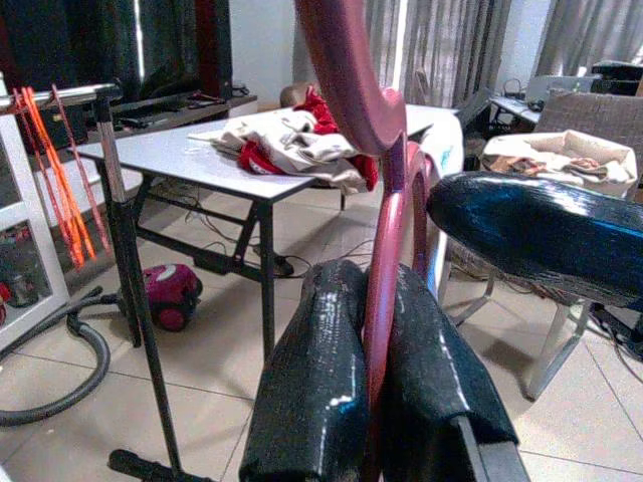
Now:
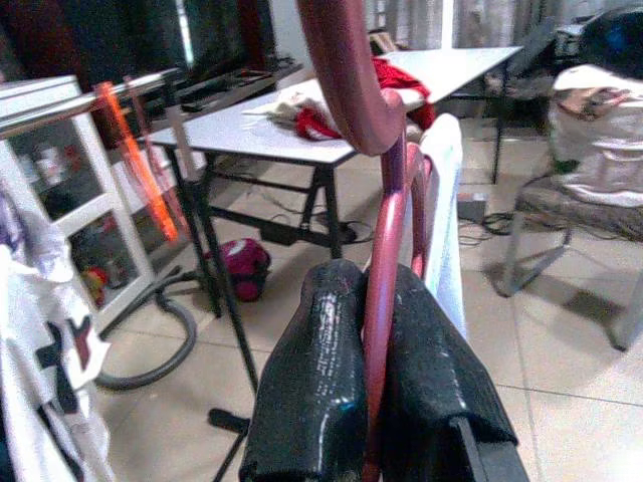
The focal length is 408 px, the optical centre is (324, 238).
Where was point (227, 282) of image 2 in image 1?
[147, 310]
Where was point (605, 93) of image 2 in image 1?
[525, 163]
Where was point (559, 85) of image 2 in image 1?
[487, 150]
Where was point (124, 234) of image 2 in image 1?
[39, 247]
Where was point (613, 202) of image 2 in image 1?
hidden
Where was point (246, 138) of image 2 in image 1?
[187, 162]
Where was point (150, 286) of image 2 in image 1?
[63, 307]
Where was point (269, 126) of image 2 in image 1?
[213, 153]
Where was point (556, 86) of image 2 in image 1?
[485, 150]
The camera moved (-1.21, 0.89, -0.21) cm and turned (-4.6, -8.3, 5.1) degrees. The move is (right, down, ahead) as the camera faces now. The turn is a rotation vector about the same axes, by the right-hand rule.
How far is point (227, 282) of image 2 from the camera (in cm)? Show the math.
In image 1: (147, 310)
Lens distortion: small
Without the rotation = (147, 310) rotated by (4.6, 8.3, -5.1) degrees = (220, 286)
Shift in x = 220 − 227 = -7 px, too small to triangulate
Depth by eye ≈ 77.1 cm
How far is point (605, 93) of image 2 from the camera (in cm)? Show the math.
In image 1: (525, 163)
Lens distortion: small
Without the rotation = (525, 163) rotated by (4.6, 8.3, -5.1) degrees = (600, 98)
Shift in x = 600 − 605 = -5 px, too small to triangulate
Depth by eye ≈ 92.2 cm
